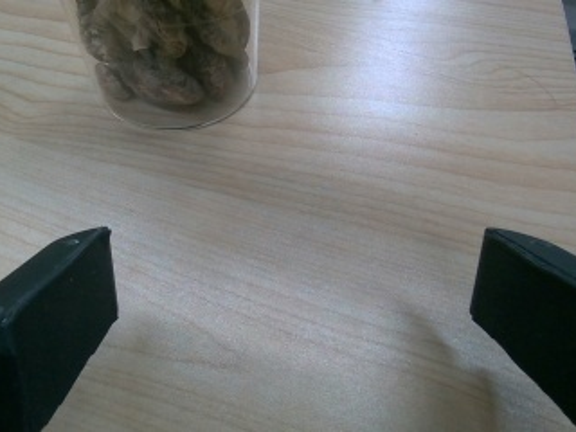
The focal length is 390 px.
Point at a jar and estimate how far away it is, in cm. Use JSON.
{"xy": [170, 49], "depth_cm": 12.0}
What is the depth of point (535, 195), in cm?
13.4
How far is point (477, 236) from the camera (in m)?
0.124
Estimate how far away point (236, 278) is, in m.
0.114
